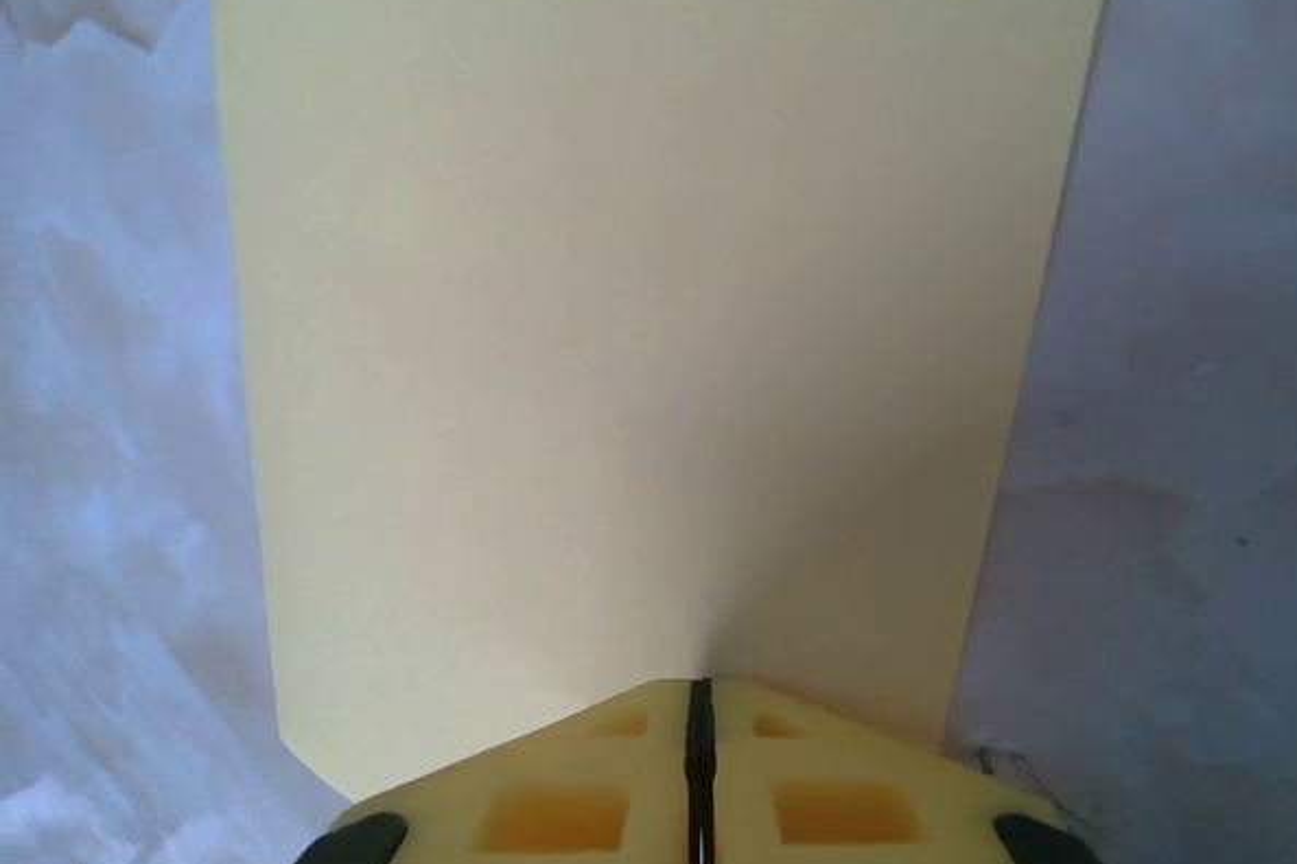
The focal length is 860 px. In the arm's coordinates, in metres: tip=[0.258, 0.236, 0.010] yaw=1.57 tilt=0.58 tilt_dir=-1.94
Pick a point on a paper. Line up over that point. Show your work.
Paper: at (657, 259)
Going straight down, the gripper lands at: (712, 717)
Error right in the image: about -0.005 m
Error up in the image: about 0.049 m
Image right, in the arm's axes = (cos(yaw), sin(yaw)) = (cos(1.57), sin(1.57)) = (0.001, 1.000)
Image up, in the arm's axes = (-sin(yaw), cos(yaw)) = (-1.000, 0.001)
Move = error right * image right + error up * image up = -0.005 * (0.001, 1.000) + 0.049 * (-1.000, 0.001) = (-0.049, -0.005) m
Target = tip + move = (0.258, 0.236) + (-0.049, -0.005) = (0.209, 0.231) m
Distance to move = sqrt((-0.049)^2 + (-0.005)^2) = 0.049 m
Lined up to begin with (within 0.02 m)? 0.049 >= 0.02, so no
